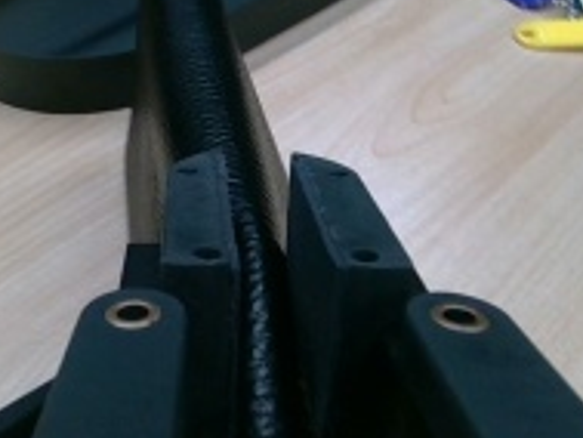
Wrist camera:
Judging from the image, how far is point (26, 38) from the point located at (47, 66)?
3.2 inches
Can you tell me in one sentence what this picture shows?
A close-up from a gripper's camera shows its dark jaws on either side of a shiny black textured item with tan sides, above a light wood-grain table.
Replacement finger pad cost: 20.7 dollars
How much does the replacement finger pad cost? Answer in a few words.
20.7 dollars
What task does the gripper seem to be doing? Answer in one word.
Grasping
